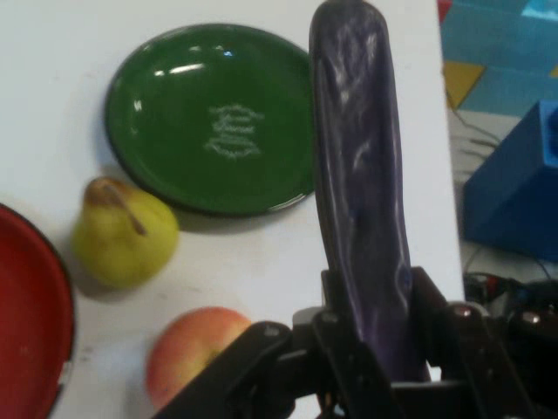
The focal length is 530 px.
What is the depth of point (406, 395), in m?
0.111
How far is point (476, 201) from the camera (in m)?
1.114
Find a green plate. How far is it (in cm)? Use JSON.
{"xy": [173, 97], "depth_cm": 51.1}
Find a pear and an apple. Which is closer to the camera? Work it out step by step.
Pear: pixel (122, 233), depth ≈ 36.7 cm
Apple: pixel (188, 353), depth ≈ 33.3 cm
Depths: 33.3 < 36.7
Closer to the camera: apple
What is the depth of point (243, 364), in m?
0.117
